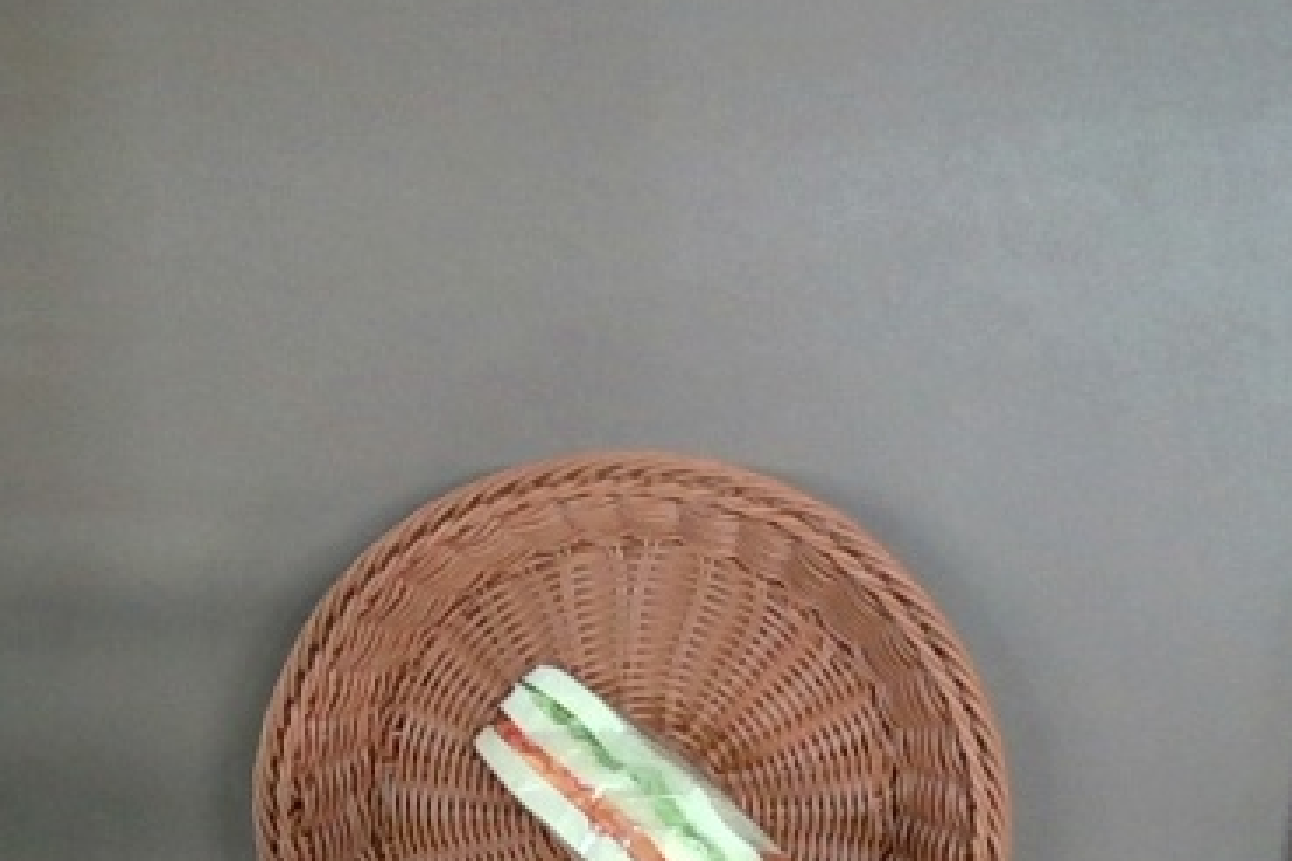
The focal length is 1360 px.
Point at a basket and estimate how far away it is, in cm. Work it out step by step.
Position in the image: (698, 589)
Endpoints: (257, 813), (1006, 813)
Apparent size = 1006 − 257 = 749 px
Actual size ≈ 29.2 cm
Depth = focal length × actual size ÷ apparent size = 1360 × 29.2 ÷ 749 = 53.0 cm
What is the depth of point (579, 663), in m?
0.563
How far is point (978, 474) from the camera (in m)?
0.550
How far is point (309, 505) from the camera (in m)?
0.574
